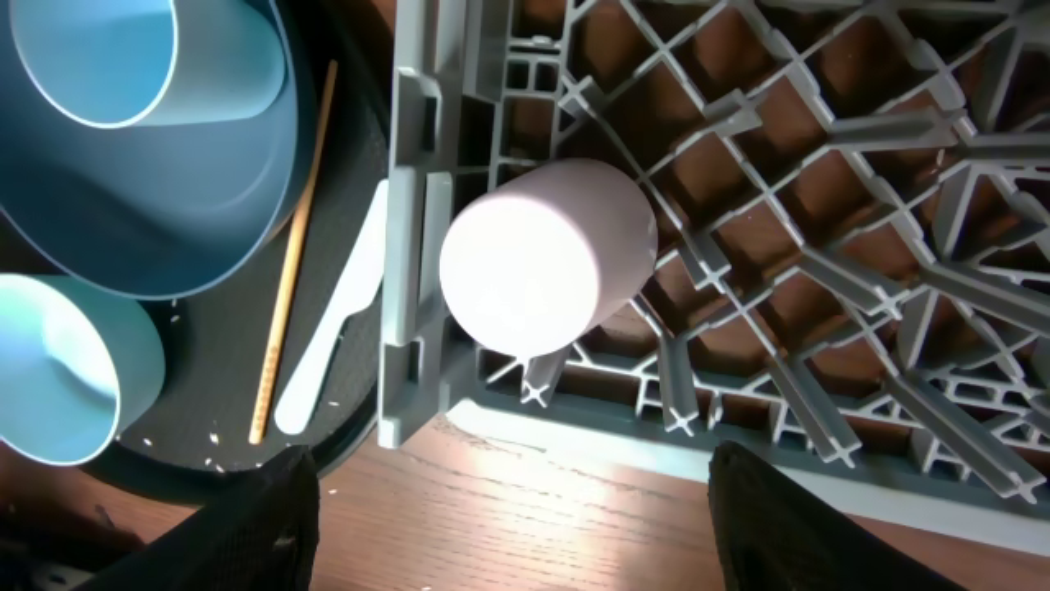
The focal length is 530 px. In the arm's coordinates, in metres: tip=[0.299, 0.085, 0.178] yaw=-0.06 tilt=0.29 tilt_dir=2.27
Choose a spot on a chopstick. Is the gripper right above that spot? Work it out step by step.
Chopstick: at (297, 237)
Going straight down, the gripper lands at: (572, 346)
Offset right in the image ≈ -0.166 m
Offset up in the image ≈ 0.020 m
Image right, in the arm's axes = (cos(yaw), sin(yaw)) = (cos(-0.06), sin(-0.06)) = (0.998, -0.060)
Image up, in the arm's axes = (-sin(yaw), cos(yaw)) = (0.060, 0.998)
Move = offset right × image right + offset up × image up = -0.166 × (0.998, -0.060) + 0.020 × (0.060, 0.998) = (-0.164, 0.030) m
Goal = tip + move = (0.299, 0.085) + (-0.164, 0.030) = (0.135, 0.115) m
Distance to move = √((-0.164)² + 0.030²) = 0.167 m
Lined up (within 0.02 m)? 0.167 ≥ 0.02, so no
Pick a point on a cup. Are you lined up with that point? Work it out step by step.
Cup: at (82, 353)
Going straight down, the gripper lands at: (572, 346)
Offset right in the image ≈ -0.344 m
Offset up in the image ≈ -0.064 m
Image right, in the arm's axes = (cos(yaw), sin(yaw)) = (cos(-0.06), sin(-0.06)) = (0.998, -0.060)
Image up, in the arm's axes = (-sin(yaw), cos(yaw)) = (0.060, 0.998)
Move = offset right × image right + offset up × image up = -0.344 × (0.998, -0.060) + (-0.064) × (0.060, 0.998) = (-0.347, -0.043) m
Goal = tip + move = (0.299, 0.085) + (-0.347, -0.043) = (-0.048, 0.042) m
Distance to move = √((-0.347)² + (-0.043)²) = 0.350 m
Lined up (within 0.02 m)? 0.350 ≥ 0.02, so no
